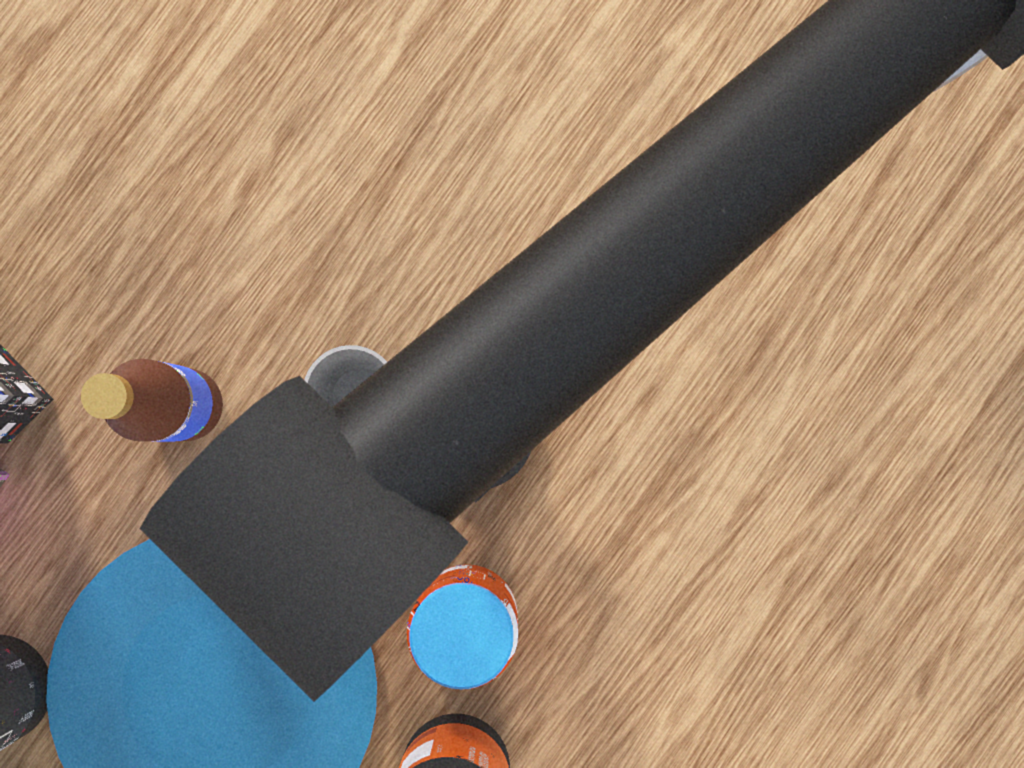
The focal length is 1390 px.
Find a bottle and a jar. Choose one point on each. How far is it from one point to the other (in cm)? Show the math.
Bottle: pixel (154, 401), depth ≈ 97.1 cm
Jar: pixel (464, 627), depth ≈ 100.4 cm
Gap across the image ≈ 27.1 cm
Depth gap = 100.4 - 97.1 = 3.3 cm
Total distance = sqrt(gap across the image^2 + depth gap^2) = sqrt(27.1^2 + 3.3^2) = 27.3 cm
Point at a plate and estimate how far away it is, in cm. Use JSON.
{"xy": [188, 683], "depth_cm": 112.9}
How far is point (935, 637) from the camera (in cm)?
113.4
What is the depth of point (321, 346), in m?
1.14
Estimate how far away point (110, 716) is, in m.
1.12
